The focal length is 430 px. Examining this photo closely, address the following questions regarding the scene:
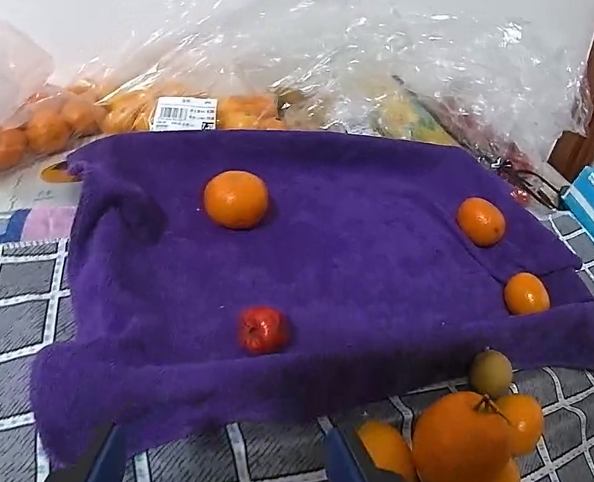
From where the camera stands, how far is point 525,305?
259 mm

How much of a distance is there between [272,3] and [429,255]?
0.264m

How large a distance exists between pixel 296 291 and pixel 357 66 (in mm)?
261

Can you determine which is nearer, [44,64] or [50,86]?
[44,64]

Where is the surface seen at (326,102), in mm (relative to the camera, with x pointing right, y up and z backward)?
(31, 130, -385)

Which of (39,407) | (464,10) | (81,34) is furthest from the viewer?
(464,10)

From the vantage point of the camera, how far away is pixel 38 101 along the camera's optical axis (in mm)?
324

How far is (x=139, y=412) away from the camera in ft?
0.480

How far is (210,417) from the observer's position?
6.45 inches

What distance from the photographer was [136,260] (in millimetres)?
212

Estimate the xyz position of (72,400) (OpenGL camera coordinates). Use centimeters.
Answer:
(-8.3, -5.7, -13.4)

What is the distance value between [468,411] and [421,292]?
0.130 m

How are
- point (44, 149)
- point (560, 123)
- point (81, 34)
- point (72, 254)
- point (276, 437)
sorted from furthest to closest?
point (560, 123) > point (81, 34) > point (44, 149) > point (72, 254) > point (276, 437)

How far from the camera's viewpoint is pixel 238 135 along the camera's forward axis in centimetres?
32.0

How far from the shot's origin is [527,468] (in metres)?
0.185

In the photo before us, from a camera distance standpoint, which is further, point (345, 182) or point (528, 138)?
point (528, 138)

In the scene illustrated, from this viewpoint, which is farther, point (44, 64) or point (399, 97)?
point (399, 97)

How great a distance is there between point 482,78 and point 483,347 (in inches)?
11.76

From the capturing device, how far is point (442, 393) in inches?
8.33

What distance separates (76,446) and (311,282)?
160mm

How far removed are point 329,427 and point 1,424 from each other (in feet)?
0.492

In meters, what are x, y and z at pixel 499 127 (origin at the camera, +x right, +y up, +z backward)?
(0.220, 0.130, -0.416)

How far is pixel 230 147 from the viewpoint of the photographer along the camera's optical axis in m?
0.317
